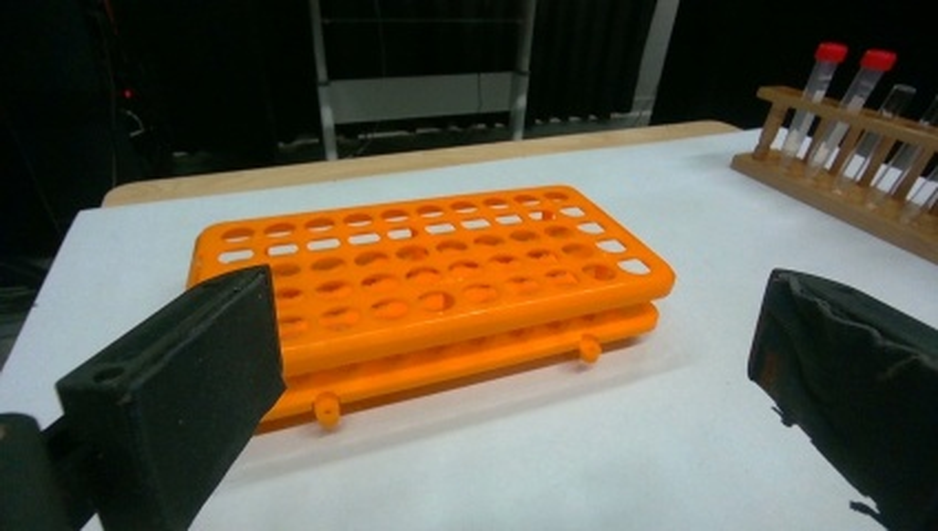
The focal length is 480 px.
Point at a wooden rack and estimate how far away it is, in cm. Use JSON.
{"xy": [908, 228], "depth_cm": 39.2}
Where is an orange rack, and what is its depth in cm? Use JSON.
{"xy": [441, 290], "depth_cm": 23.7}
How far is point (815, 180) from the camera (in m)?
0.466
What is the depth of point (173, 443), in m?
0.062
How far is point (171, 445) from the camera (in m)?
0.061
